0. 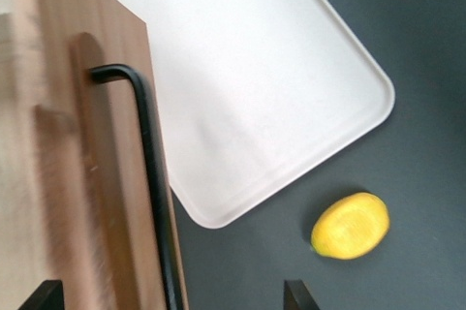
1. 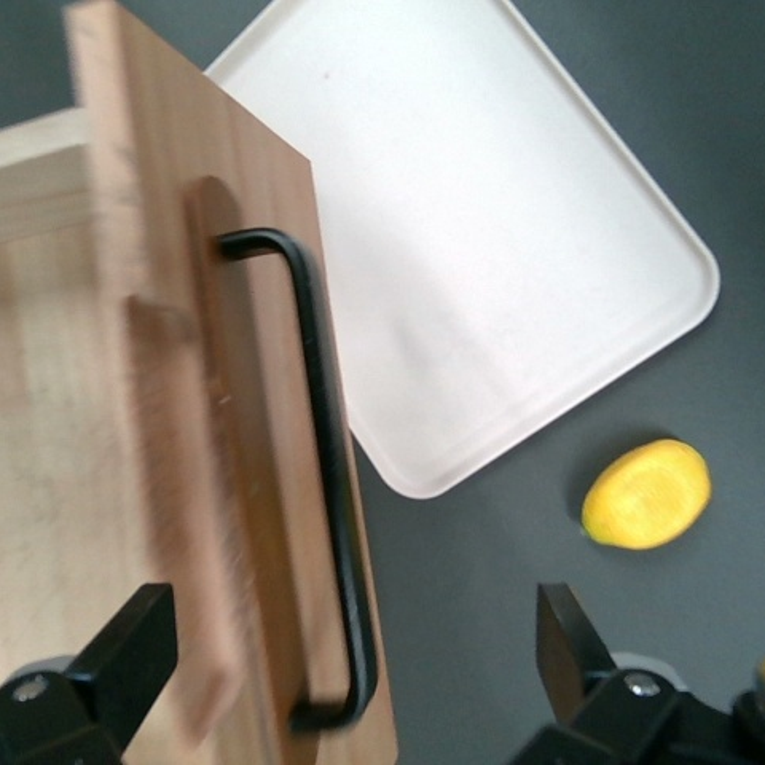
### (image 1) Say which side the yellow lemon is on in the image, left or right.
right

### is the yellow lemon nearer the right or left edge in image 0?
right

